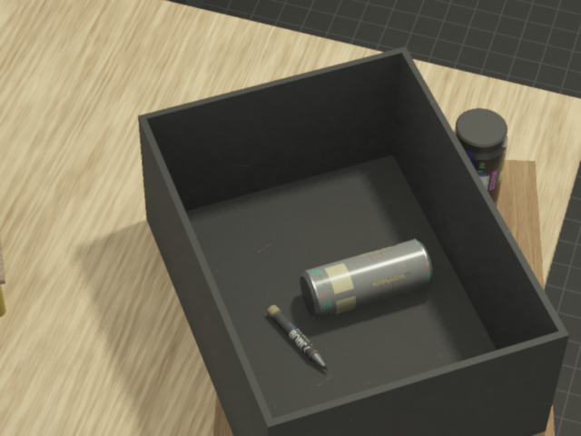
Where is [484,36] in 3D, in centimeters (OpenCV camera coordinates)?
(35.1, -32.8, 312.2)

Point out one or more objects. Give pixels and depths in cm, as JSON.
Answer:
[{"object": "marker", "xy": [295, 335], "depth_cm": 180.0}]

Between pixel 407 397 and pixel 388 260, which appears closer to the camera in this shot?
pixel 407 397

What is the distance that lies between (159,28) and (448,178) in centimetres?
47.7

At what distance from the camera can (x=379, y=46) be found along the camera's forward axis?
310.2 centimetres

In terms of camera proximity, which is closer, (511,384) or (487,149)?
(511,384)

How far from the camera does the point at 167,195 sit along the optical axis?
1.737m

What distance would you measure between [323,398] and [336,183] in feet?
0.947

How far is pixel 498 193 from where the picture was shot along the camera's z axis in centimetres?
190.2

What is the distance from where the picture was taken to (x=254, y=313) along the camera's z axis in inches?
72.11

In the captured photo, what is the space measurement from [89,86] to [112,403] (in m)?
0.446

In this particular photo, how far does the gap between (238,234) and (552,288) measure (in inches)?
39.25

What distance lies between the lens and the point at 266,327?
1821 mm

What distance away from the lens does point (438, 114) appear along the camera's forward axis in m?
1.789

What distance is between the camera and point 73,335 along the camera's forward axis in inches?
71.48

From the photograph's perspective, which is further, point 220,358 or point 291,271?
point 291,271

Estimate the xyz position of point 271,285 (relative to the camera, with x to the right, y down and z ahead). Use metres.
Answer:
(-0.020, 0.073, 1.855)

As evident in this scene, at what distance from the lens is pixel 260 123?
1850 millimetres
